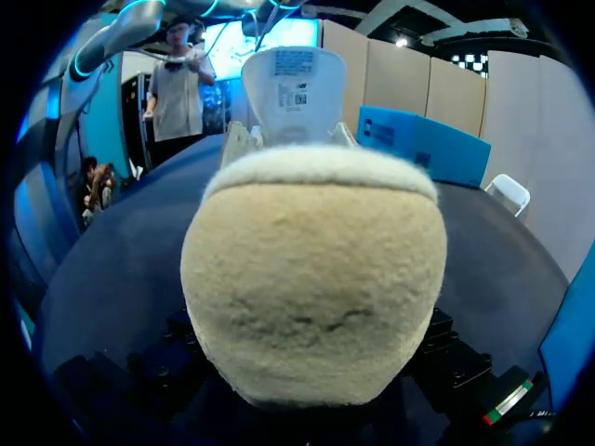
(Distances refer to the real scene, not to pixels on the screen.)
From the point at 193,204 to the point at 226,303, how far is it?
0.259 metres

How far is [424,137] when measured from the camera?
33.0 cm

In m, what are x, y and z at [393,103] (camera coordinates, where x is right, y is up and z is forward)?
(0.991, 1.495, 1.844)

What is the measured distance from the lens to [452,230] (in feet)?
0.741

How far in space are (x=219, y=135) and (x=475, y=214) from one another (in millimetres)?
986

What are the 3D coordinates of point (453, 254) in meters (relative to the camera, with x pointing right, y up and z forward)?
(0.169, -0.030, 0.186)

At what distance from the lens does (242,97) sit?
168.2 cm

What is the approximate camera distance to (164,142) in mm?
1019

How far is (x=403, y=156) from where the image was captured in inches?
14.97

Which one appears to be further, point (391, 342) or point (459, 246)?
point (459, 246)

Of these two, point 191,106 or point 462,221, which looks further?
point 191,106

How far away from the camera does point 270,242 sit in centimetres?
4.2

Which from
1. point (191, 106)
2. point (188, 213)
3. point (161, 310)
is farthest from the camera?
point (191, 106)

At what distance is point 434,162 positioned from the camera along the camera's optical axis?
1.191ft

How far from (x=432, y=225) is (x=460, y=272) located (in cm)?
18.3

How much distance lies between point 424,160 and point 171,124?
1.484 metres

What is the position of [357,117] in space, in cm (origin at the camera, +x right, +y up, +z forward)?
(53.7, 127.9, 195.5)

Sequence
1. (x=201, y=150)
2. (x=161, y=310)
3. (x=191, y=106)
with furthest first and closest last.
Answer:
(x=191, y=106) → (x=201, y=150) → (x=161, y=310)

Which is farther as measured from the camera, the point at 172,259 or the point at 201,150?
the point at 201,150

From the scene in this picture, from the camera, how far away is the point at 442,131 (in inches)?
12.52

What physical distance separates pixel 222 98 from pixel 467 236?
2.308 metres

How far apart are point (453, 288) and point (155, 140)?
1627 millimetres

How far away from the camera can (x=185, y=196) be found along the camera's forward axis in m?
0.269
